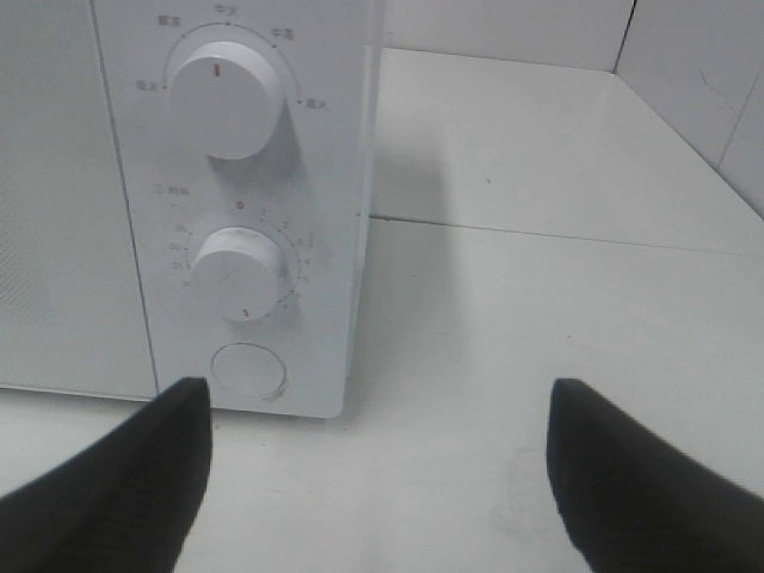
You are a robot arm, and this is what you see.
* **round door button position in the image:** <246, 371>
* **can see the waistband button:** NO
